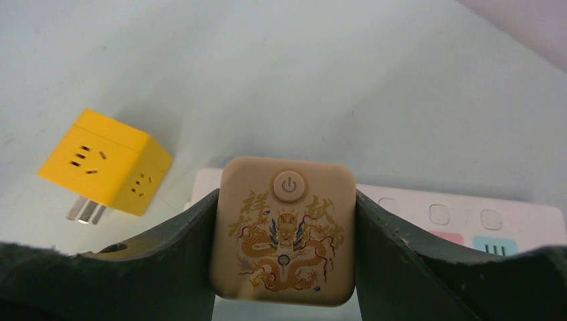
Which side of the yellow cube adapter located at column 109, row 163 would I tap, left or right as seen in the image, to move it closer to the round power button located at column 288, row 183? -> Left.
If the yellow cube adapter located at column 109, row 163 and the beige square plug located at column 282, row 257 swapped places, would the yellow cube adapter located at column 109, row 163 look bigger to the camera afterward? -> Yes.
If the beige square plug located at column 282, row 257 and the round power button located at column 288, row 183 were moved into a crowded drawer, which would need the larger clear patch, the round power button located at column 288, row 183 or the beige square plug located at column 282, row 257? -> The beige square plug.
Which direction, right or left from the camera's perspective, does the white power strip located at column 499, row 227 travel if someone pushes it directly away from the round power button located at column 288, row 183? -> Right.
In a horizontally flipped copy of this photo, which side of the beige square plug located at column 282, row 257 would the yellow cube adapter located at column 109, row 163 be on: left or right? -> Right.
In a depth map from this camera where larger values mean farther, would the beige square plug located at column 282, row 257 have a smaller value than the white power strip located at column 499, row 227? -> Yes.
